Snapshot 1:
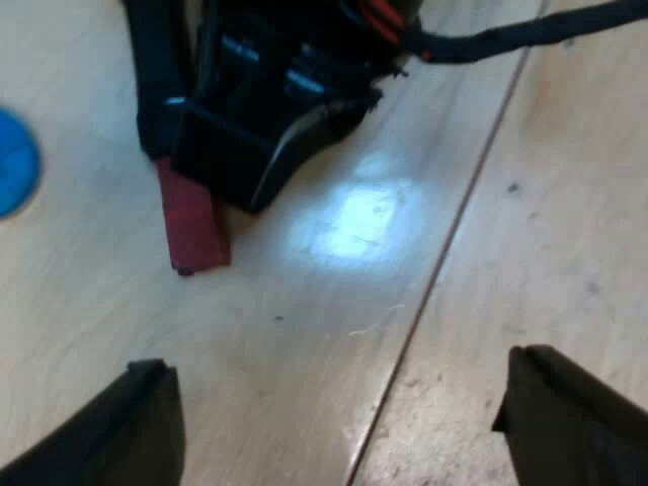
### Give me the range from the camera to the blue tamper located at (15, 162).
About 24.7 centimeters.

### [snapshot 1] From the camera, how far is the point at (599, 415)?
About 8.7 centimeters.

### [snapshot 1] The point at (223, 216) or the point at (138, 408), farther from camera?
The point at (223, 216).

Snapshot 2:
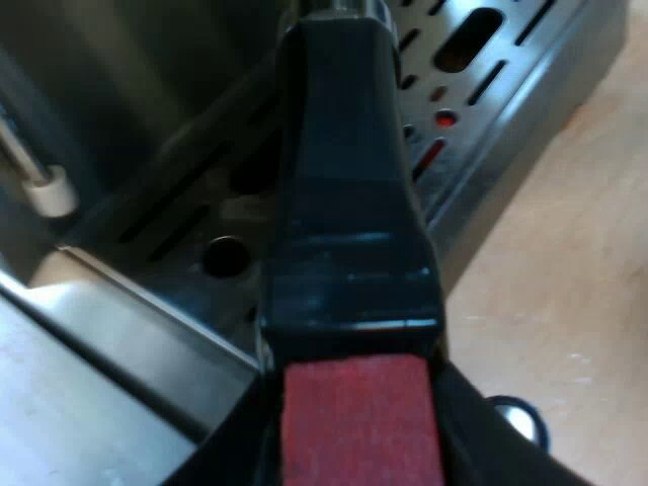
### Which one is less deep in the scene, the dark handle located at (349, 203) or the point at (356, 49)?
The dark handle located at (349, 203).

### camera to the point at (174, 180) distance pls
About 26.1 centimeters.

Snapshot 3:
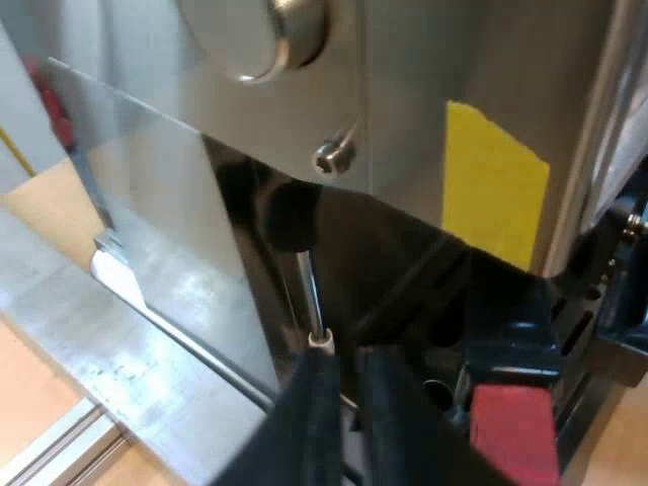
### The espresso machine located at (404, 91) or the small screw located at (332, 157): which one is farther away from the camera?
The small screw.

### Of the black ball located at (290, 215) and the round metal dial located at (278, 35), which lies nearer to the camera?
The round metal dial.

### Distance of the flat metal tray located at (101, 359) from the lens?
About 35.1 centimeters.

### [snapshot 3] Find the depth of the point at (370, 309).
About 35.3 centimeters.

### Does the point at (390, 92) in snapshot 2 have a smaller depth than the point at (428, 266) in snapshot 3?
Yes.

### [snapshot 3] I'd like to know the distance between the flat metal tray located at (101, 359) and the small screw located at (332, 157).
About 23.7 centimeters.

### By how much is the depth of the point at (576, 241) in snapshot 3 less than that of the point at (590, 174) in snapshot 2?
18.2 centimeters.

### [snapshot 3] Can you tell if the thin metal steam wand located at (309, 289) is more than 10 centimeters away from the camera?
Yes.

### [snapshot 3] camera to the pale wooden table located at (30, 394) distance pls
About 39.8 centimeters.

